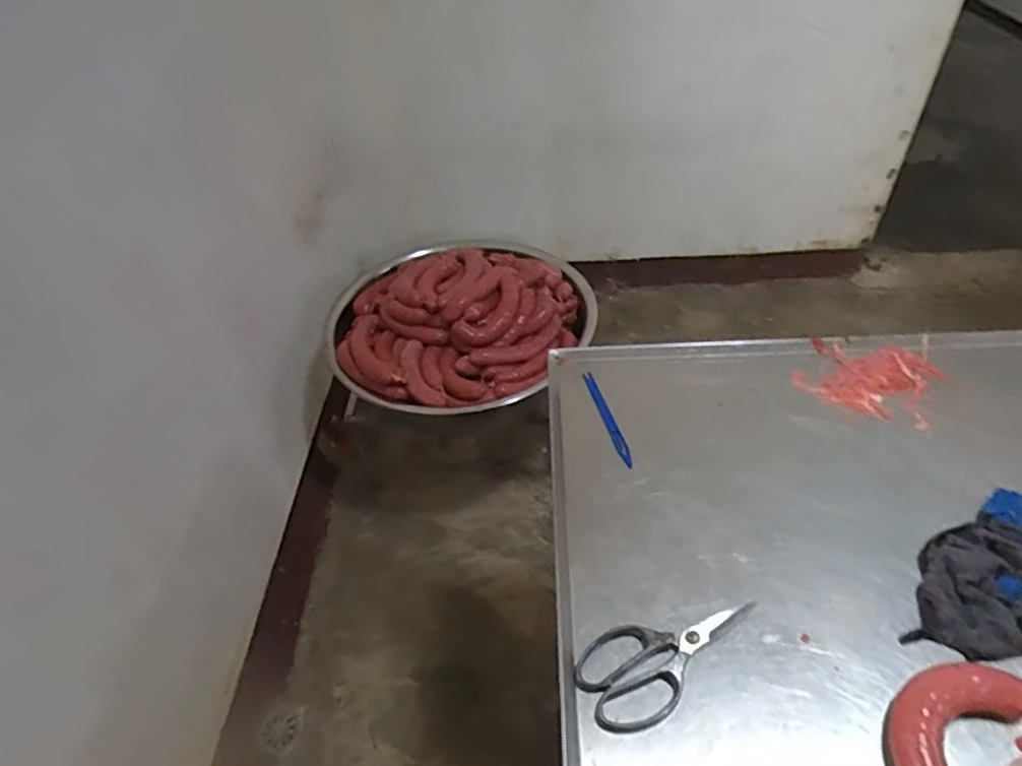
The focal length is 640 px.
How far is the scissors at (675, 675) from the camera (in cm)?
66.3
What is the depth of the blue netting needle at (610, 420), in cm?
90.2
